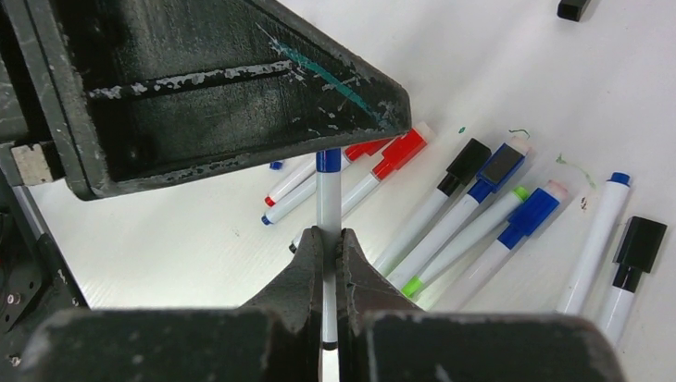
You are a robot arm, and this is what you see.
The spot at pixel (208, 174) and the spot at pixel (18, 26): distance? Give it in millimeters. About 50 millimeters
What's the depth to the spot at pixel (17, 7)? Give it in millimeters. About 83 millimeters
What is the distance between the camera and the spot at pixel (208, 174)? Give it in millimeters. About 104 millimeters
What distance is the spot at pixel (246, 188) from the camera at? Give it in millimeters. About 287 millimeters
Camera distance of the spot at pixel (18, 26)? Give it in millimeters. About 84 millimeters
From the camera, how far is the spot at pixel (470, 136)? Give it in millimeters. About 229 millimeters
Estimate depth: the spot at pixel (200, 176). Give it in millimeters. About 104 millimeters
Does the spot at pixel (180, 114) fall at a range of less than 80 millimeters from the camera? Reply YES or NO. NO
